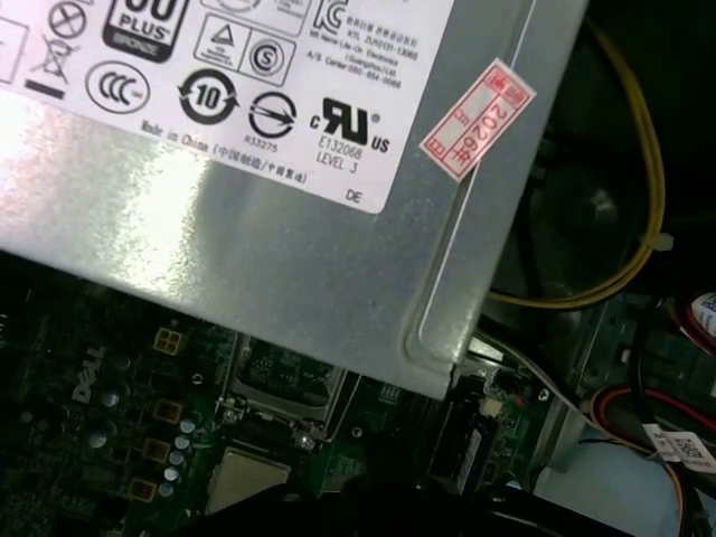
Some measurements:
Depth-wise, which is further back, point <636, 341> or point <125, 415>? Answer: That would be point <125, 415>.
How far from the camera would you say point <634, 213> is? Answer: Its depth is about 8.3 in.
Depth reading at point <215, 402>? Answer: Depth: 7.7 in.
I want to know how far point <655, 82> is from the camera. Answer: I'd say 5.2 in.
